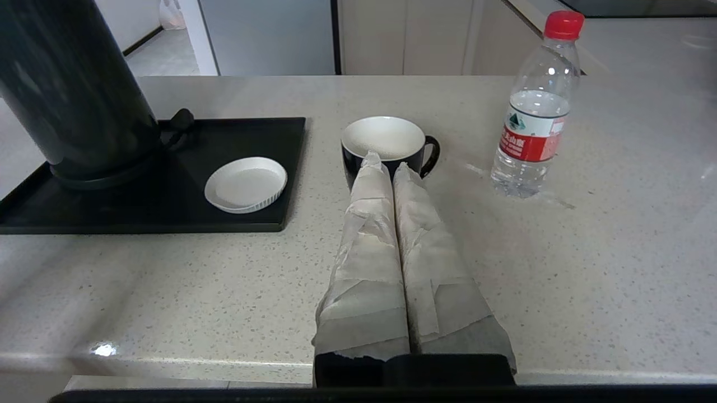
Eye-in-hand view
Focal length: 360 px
Q: Estimate how far from the lens the surface at column 492, row 242 is. Answer in m. No need to be exact. Use a full sentence.
A: From where the picture was taken, the surface at column 492, row 242 is about 0.40 metres away.
Q: How far into the scene is the surface at column 325, row 113, counting from the camera in m? No need to be exact. Use a full sentence.
A: The scene depth at the surface at column 325, row 113 is 0.60 metres.
Q: checking depth order, the surface at column 236, row 132 or the surface at column 317, row 267 nearer the camera? Use a full sentence.
A: Of the surface at column 236, row 132 and the surface at column 317, row 267, nearest the camera position is the surface at column 317, row 267.
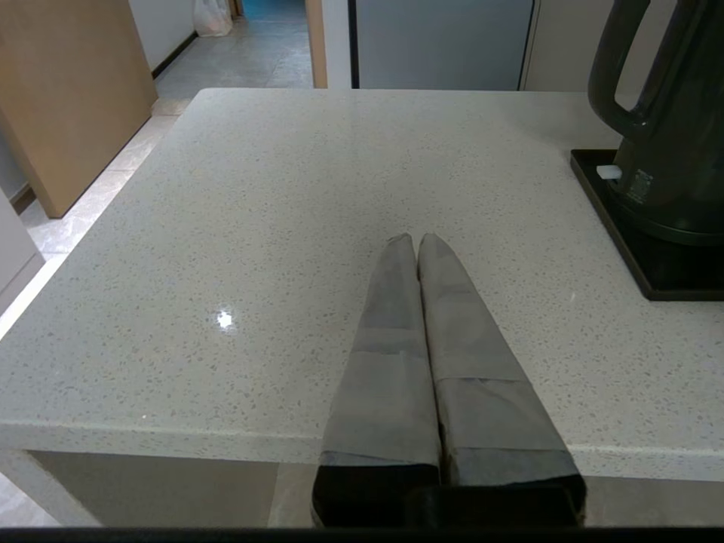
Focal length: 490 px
Q: Estimate how far from the lens the surface at column 706, row 423 is. Answer in m. No need to be exact. Use a full sentence.
A: From where the picture was taken, the surface at column 706, row 423 is about 0.32 metres away.
Q: How far into the scene is the surface at column 437, row 123, counting from the camera in m? No need to be exact. Use a full sentence.
A: The scene depth at the surface at column 437, row 123 is 0.64 metres.
Q: checking depth order, the surface at column 19, row 181 or the surface at column 127, row 148 nearer the camera? Use a full sentence.
A: Of the surface at column 19, row 181 and the surface at column 127, row 148, nearest the camera position is the surface at column 19, row 181.
